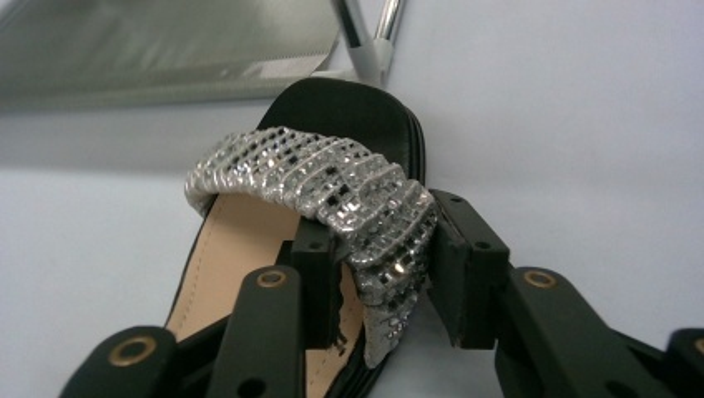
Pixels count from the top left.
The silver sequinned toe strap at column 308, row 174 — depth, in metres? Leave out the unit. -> 0.084
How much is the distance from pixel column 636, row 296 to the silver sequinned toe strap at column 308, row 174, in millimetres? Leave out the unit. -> 99
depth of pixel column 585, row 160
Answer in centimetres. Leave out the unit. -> 12.4
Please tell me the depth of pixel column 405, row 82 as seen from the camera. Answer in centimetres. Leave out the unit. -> 16.7
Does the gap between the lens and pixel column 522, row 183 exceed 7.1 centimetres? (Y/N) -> Y
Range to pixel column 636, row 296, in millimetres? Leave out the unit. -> 102
